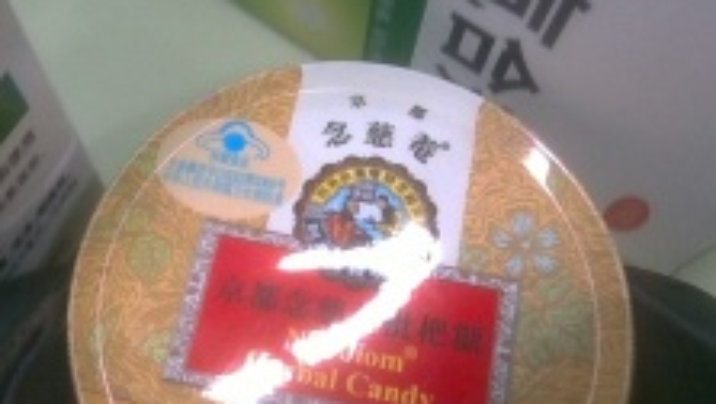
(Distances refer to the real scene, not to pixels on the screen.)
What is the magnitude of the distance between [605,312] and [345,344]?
29 mm

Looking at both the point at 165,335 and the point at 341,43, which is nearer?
the point at 165,335

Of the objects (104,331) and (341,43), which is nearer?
(104,331)

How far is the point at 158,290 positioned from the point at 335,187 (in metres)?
0.023

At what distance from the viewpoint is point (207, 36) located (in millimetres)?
129

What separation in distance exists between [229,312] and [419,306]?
2.0 centimetres

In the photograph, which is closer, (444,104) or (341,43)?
(444,104)

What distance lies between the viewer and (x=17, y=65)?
7.1 centimetres

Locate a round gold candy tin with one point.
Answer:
(351, 341)

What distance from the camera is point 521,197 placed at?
8.1 centimetres

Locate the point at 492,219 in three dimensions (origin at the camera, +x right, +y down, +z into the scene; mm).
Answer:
(15, 2, 80)

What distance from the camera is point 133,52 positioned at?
4.99 inches

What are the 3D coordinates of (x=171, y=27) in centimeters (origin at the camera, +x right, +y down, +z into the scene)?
(-3.5, -3.3, 13.0)

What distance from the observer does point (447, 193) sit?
0.080 metres

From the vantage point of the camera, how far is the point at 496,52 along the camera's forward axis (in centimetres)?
9.4

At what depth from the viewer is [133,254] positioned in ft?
0.245

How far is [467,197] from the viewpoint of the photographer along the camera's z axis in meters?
0.081
